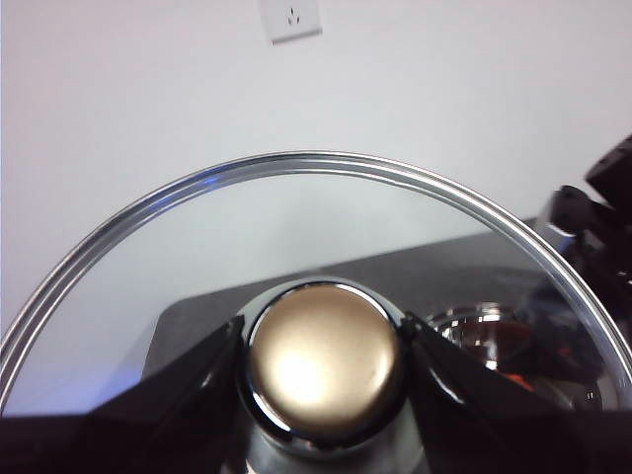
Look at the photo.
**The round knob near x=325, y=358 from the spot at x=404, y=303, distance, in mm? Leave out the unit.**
664

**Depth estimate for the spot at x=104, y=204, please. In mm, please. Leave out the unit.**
817

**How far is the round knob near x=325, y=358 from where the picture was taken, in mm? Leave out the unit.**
108

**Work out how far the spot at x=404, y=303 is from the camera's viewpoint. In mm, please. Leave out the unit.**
753

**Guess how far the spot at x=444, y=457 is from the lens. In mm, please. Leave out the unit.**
104

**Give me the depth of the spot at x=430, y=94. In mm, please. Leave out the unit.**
806

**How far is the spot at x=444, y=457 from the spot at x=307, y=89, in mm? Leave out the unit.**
739

